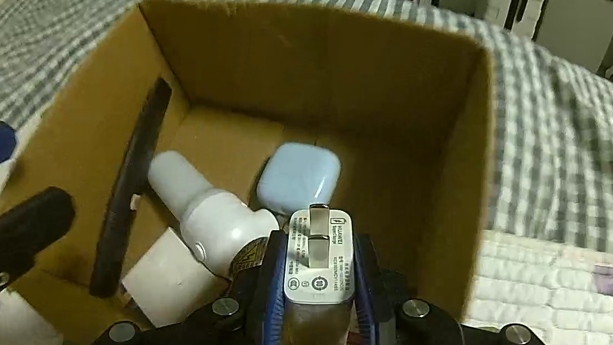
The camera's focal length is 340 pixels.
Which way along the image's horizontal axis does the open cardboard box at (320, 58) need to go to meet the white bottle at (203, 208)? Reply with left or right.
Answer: left
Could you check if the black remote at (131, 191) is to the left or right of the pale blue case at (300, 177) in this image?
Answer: left
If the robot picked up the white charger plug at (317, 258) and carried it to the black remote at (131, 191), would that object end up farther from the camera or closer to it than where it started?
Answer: farther
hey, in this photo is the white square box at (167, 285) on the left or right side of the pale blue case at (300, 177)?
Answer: left
